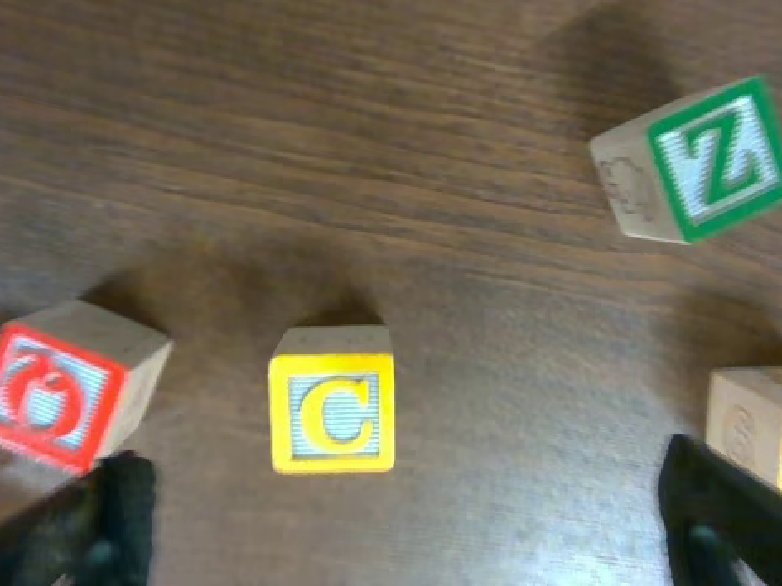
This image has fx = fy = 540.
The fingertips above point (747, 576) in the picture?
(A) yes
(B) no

A

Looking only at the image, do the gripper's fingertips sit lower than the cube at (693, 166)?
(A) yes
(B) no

A

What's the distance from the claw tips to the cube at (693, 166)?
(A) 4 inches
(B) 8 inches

A

